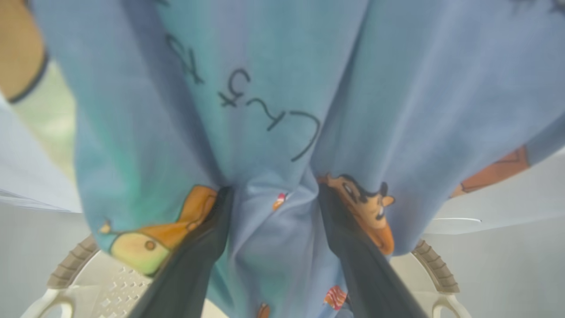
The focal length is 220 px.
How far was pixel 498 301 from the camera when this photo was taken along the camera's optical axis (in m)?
0.266

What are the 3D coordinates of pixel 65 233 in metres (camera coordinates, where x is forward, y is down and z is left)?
(0.248, 0.095, 0.258)

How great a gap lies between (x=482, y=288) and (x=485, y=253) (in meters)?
0.049

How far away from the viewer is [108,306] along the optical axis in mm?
161

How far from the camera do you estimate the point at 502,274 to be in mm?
283

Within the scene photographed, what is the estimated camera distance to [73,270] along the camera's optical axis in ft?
0.442

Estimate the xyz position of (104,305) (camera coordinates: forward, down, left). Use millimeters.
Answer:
(159, 117, 136)

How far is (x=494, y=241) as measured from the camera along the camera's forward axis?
304 millimetres

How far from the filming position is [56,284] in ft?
0.412

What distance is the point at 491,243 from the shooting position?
302mm

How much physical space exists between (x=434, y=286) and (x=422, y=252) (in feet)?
0.080

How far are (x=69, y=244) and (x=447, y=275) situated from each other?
1.243 feet

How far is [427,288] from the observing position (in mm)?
153

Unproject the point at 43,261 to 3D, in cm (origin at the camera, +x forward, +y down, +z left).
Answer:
(23.0, 12.3, 27.1)

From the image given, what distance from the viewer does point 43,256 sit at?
0.232m
